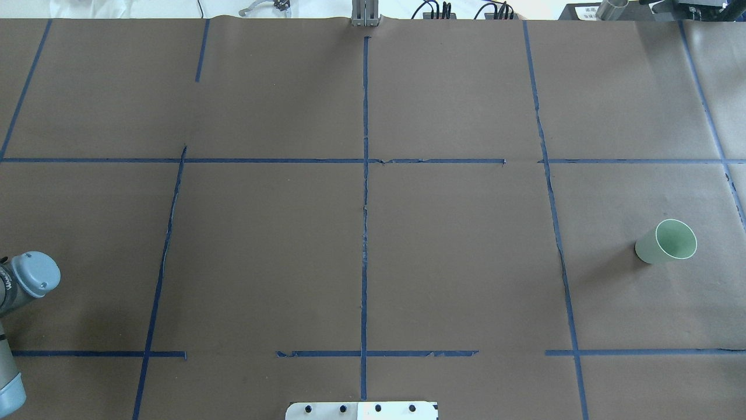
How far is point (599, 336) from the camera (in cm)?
76.8
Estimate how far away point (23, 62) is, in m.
0.98
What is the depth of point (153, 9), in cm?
119.0
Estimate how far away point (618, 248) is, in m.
0.83
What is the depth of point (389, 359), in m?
0.76
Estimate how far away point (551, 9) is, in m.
1.19
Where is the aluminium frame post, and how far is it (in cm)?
(364, 13), 99.1 cm
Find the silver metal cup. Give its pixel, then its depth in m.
(608, 10), 1.074 m
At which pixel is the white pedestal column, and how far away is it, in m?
(330, 410), 0.708 m
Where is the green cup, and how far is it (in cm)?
(673, 238), 79.7 cm
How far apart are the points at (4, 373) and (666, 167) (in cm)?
125.1
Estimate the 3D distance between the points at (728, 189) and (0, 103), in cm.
163.6
